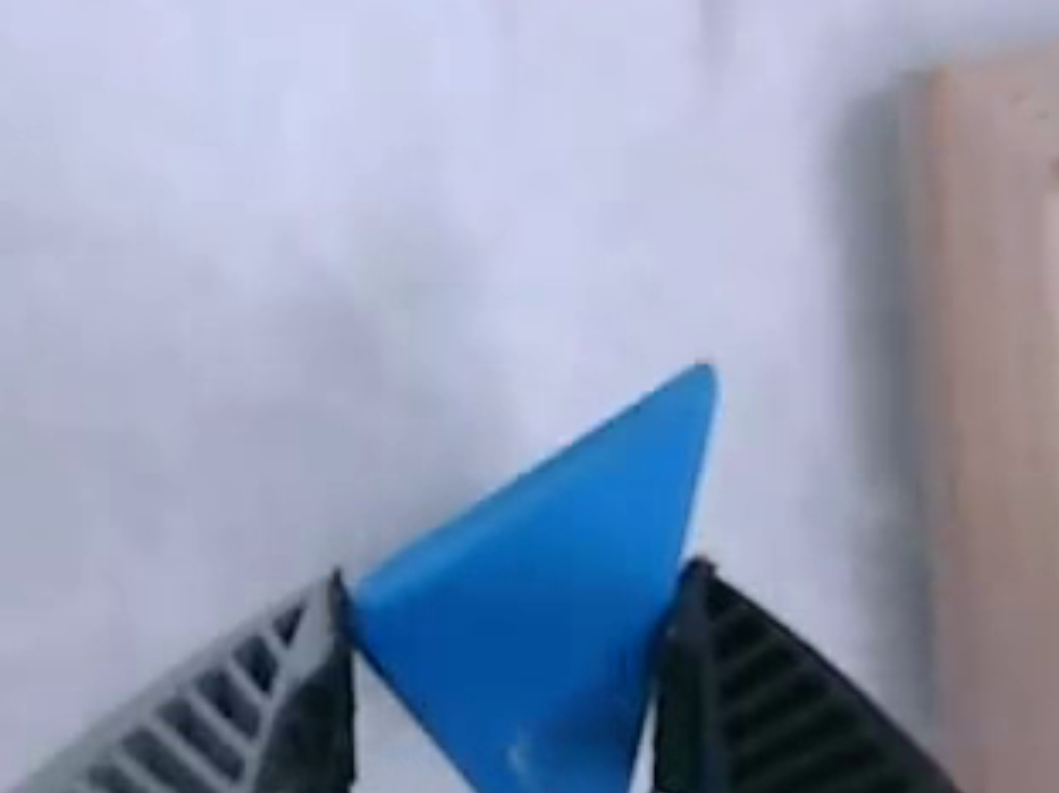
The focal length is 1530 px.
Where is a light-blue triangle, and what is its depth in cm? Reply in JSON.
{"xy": [539, 621], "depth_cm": 11.4}
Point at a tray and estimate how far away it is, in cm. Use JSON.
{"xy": [975, 573], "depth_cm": 14.2}
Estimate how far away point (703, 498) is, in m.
0.141
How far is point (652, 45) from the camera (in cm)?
13.6
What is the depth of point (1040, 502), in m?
0.142
